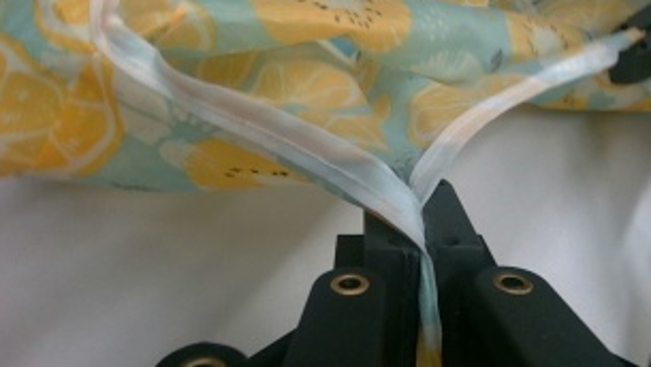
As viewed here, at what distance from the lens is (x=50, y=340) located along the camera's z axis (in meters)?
0.147

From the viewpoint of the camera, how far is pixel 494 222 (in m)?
0.192

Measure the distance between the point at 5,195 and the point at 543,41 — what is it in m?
0.208

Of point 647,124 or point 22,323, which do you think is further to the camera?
point 647,124

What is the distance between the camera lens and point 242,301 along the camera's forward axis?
161 mm

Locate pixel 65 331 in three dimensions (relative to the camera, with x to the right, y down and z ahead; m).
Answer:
(-0.080, 0.046, 0.149)

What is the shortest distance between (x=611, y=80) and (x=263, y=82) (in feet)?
0.481

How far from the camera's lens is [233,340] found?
15.3 cm

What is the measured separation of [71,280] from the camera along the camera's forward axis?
158mm

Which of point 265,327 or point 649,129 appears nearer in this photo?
point 265,327

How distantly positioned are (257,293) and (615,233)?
158 millimetres

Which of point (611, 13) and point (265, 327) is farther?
point (611, 13)

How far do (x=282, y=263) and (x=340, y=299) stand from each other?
106mm

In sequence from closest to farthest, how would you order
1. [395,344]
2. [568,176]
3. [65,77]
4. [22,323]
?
[395,344], [65,77], [22,323], [568,176]

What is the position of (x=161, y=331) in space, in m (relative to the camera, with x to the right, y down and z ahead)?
(-0.052, 0.047, 0.152)

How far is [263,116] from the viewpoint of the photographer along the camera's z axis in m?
0.093

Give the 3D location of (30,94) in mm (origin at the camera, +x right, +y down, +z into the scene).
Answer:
(-68, -21, 113)

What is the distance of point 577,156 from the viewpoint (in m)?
0.220

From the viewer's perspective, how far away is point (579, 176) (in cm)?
21.4

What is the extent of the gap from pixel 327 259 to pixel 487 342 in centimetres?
11.4

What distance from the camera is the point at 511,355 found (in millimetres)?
56

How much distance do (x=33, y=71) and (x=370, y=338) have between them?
97 mm

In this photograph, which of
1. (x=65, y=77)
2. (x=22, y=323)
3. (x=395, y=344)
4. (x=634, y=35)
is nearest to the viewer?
(x=395, y=344)
